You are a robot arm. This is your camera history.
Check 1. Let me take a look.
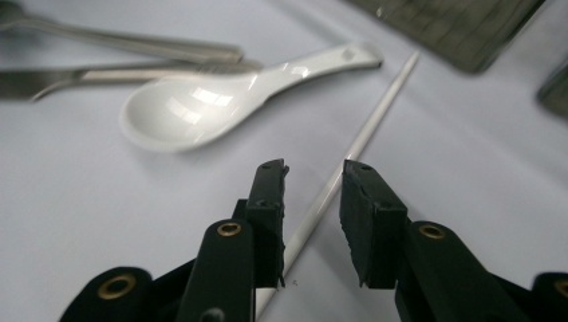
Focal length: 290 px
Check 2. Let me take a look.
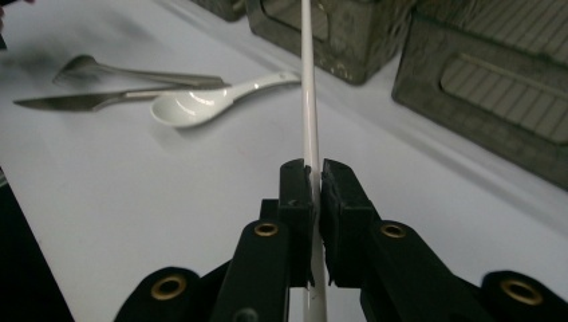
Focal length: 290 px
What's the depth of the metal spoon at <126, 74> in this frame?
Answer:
30.1cm
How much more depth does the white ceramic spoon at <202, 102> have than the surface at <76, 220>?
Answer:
4.6cm
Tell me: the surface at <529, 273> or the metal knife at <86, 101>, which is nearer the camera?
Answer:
the surface at <529, 273>
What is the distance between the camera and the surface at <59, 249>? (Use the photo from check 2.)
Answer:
20.1cm
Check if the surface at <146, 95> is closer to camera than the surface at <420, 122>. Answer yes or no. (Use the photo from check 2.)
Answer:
no
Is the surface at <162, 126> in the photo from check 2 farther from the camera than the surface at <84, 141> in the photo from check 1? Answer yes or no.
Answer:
yes
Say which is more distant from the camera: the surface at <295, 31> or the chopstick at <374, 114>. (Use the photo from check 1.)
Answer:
the surface at <295, 31>
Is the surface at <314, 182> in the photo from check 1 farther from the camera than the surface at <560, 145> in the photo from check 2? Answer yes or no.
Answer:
no
